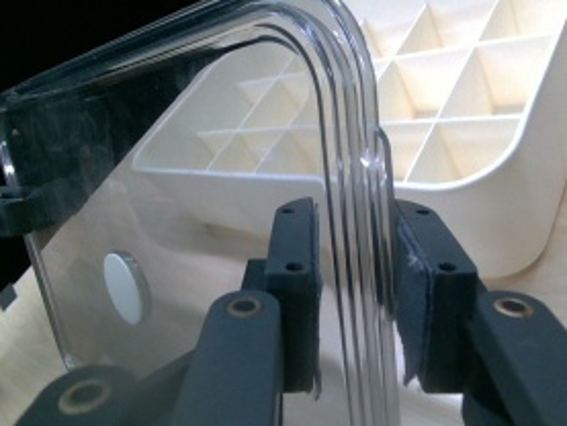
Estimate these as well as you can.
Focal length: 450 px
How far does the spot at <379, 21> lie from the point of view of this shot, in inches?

13.5 inches

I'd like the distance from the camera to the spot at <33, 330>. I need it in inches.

17.5 inches

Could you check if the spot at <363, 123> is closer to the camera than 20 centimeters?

yes

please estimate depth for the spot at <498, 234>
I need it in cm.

17.7 centimeters

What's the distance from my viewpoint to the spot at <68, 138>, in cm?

25.6 centimeters

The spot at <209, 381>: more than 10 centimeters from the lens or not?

no

